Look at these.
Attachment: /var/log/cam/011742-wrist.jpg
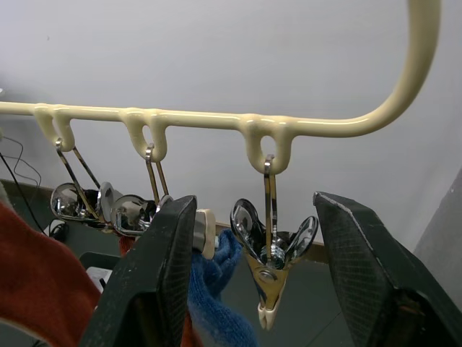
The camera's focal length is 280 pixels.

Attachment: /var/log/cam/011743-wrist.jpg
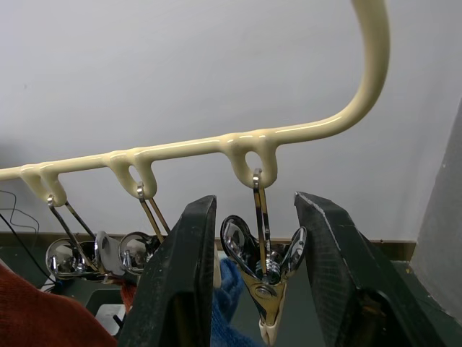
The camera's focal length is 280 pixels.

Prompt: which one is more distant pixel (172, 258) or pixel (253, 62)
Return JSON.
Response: {"result": "pixel (253, 62)"}

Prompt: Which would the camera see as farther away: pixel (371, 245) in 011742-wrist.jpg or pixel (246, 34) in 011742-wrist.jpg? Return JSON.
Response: {"result": "pixel (246, 34) in 011742-wrist.jpg"}

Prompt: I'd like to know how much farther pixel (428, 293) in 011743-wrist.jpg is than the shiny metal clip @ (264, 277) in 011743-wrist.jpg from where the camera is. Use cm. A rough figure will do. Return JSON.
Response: {"result_cm": 77}

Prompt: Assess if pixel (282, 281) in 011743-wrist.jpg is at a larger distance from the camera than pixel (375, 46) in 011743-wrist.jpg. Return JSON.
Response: {"result": true}

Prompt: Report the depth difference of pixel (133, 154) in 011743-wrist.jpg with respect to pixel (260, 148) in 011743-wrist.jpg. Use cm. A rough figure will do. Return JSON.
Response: {"result_cm": 3}

